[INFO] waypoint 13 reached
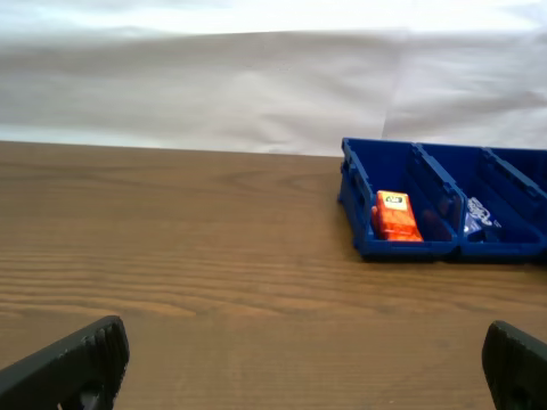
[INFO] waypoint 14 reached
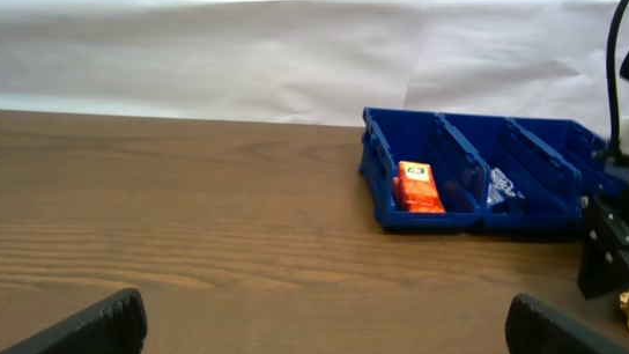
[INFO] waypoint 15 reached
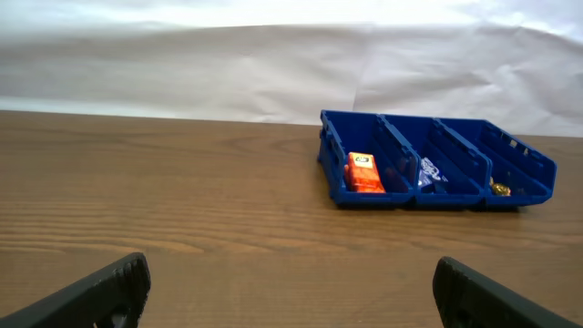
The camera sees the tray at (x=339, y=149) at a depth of 39.1 centimetres.
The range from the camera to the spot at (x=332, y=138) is 41.5 centimetres.
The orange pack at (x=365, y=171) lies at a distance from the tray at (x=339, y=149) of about 4.8 centimetres.
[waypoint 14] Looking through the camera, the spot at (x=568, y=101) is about 63.7 centimetres away.
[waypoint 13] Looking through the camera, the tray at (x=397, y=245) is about 36.9 centimetres away.
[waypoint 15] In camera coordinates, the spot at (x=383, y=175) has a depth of 44.1 centimetres.
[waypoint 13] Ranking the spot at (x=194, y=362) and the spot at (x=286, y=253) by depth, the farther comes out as the spot at (x=286, y=253).
